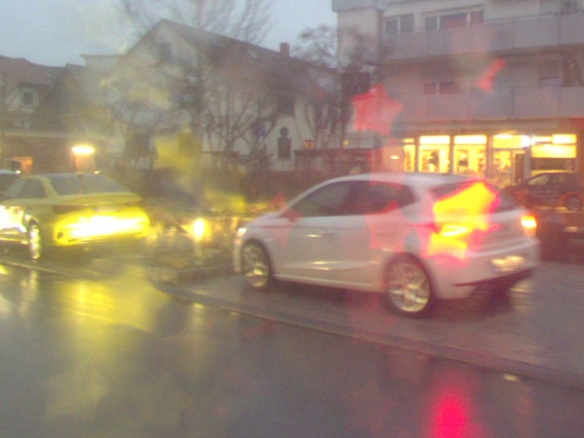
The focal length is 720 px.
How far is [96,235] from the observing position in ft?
43.0

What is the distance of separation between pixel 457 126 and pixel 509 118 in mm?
2743

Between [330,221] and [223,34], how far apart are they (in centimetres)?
420

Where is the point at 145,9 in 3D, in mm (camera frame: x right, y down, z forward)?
(-2137, -3058, 11279)

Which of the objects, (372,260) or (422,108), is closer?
(372,260)

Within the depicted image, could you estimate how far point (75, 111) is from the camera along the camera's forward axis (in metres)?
58.1

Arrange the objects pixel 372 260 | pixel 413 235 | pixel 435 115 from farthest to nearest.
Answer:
pixel 435 115
pixel 372 260
pixel 413 235

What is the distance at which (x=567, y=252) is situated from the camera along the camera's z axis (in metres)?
10.2

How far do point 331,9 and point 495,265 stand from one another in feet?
103

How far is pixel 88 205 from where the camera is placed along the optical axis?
1310 centimetres

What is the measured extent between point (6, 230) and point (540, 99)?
20.1 meters

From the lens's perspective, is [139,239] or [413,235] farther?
[139,239]

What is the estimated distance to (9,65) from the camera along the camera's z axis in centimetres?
6665

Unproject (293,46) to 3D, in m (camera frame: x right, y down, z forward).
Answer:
(0.06, -3.37, 14.63)

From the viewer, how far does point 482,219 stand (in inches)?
278

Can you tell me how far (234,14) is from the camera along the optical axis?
10789mm

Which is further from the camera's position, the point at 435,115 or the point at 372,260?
the point at 435,115

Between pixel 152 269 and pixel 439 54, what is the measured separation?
22704mm

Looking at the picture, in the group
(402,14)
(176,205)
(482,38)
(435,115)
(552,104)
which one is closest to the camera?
(176,205)

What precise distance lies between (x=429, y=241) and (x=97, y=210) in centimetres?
761

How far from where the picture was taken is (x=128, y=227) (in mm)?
13404

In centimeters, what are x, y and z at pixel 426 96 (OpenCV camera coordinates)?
(592, -522, 3138)

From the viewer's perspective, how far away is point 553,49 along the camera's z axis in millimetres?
27733
